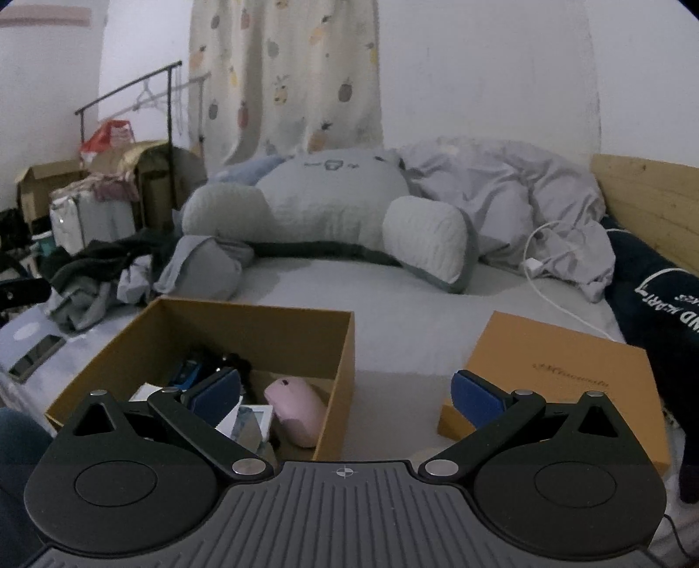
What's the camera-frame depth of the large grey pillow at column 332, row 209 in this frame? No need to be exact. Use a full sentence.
The picture puts the large grey pillow at column 332, row 209 at a depth of 81 centimetres.
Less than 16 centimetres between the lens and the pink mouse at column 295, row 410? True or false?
false
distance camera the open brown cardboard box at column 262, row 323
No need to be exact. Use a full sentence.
The range from the camera to the open brown cardboard box at column 262, row 323 is 41 centimetres.
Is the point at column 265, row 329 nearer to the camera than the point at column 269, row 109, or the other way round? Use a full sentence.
In this photo, of the point at column 269, row 109 and the point at column 265, row 329, the one closer to the camera is the point at column 265, row 329.
